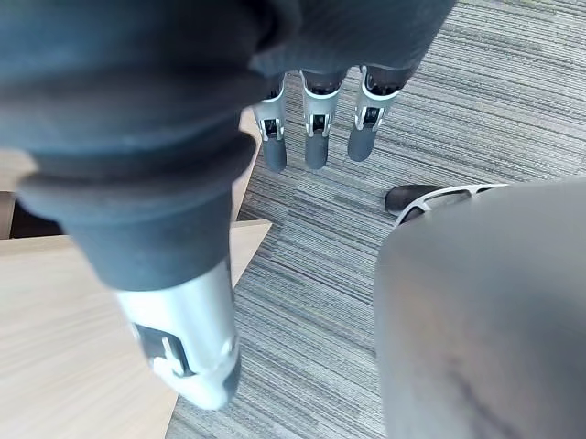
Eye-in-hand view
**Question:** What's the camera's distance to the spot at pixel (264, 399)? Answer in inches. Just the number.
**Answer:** 27.7

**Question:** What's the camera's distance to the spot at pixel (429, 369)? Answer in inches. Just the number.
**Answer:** 5.1

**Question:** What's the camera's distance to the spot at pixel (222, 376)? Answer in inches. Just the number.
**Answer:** 2.8

